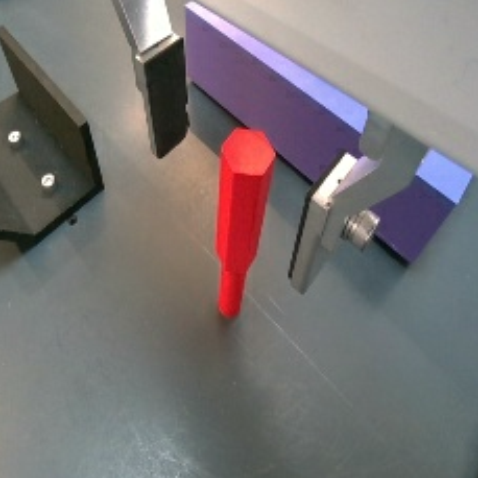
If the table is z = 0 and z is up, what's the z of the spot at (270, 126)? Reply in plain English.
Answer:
It's 2 centimeters up.
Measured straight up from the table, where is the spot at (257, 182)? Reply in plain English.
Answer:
It's 10 centimeters up.
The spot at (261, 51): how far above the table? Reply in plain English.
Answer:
It's 5 centimeters up.
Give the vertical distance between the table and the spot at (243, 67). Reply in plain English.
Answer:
Its height is 4 centimeters.
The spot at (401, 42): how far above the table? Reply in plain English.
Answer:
It's 16 centimeters up.
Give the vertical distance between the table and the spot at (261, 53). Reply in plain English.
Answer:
It's 5 centimeters up.
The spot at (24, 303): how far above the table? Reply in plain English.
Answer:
Its height is 0 centimeters.
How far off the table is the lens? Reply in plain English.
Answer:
The camera is at 19 centimeters.
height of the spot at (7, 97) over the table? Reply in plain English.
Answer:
Its height is 0 centimeters.
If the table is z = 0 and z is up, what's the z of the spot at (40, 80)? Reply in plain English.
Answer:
It's 5 centimeters up.
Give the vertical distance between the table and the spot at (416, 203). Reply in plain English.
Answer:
It's 4 centimeters up.
